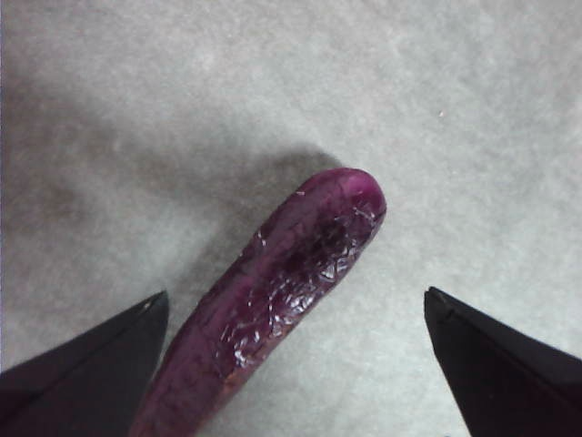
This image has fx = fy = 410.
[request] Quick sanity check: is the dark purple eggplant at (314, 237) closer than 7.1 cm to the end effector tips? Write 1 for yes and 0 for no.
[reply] 1
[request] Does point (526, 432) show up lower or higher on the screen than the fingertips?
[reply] lower
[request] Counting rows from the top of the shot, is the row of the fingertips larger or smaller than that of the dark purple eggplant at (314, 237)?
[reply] larger
